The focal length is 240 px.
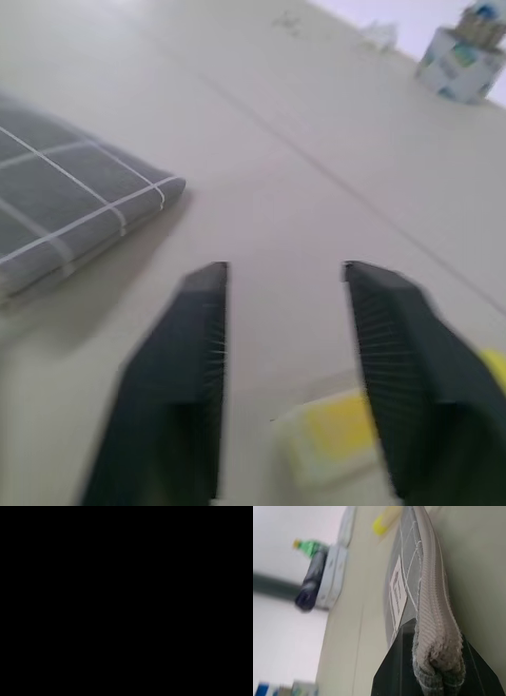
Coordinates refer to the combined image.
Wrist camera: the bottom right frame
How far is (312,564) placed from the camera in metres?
0.70

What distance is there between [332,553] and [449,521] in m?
0.55

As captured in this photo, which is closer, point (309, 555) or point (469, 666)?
point (469, 666)

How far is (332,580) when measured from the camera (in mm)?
645

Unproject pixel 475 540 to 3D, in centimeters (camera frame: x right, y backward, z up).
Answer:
(6.1, -14.8, 3.9)

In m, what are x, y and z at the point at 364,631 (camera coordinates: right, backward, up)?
(-0.021, -0.345, -0.044)

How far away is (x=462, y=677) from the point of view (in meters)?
0.06

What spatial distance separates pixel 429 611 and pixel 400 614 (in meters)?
0.08

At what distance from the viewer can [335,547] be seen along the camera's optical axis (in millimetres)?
721

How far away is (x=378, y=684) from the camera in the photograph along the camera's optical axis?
2.51 inches

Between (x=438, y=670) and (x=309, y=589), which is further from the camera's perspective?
(x=309, y=589)

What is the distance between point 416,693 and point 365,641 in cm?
27.2

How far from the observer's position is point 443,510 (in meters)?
0.21

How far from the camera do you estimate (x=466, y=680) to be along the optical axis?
60 mm

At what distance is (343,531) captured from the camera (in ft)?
2.40

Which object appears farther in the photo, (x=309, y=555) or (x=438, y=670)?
(x=309, y=555)
